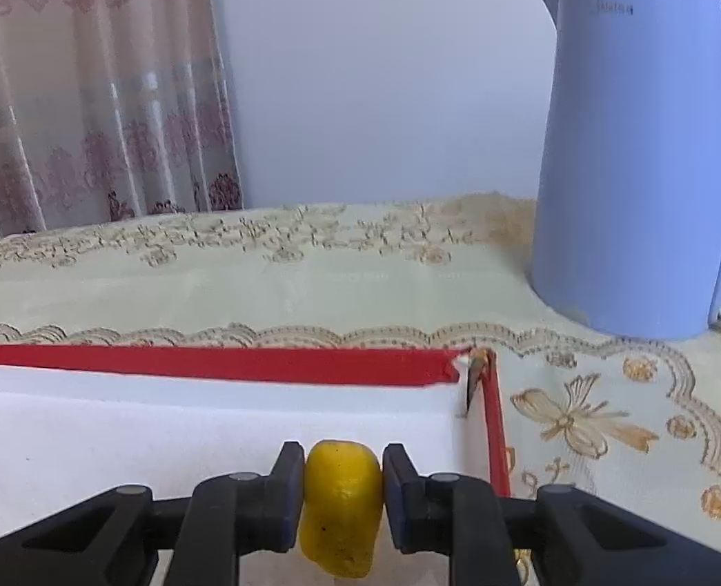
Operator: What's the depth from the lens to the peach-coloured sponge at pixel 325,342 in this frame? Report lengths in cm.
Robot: can't see any peach-coloured sponge
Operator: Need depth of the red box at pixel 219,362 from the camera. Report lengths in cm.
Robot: 24.6 cm
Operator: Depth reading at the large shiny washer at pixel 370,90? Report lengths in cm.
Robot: no large shiny washer in this image
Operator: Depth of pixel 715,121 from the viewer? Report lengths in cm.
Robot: 23.4 cm
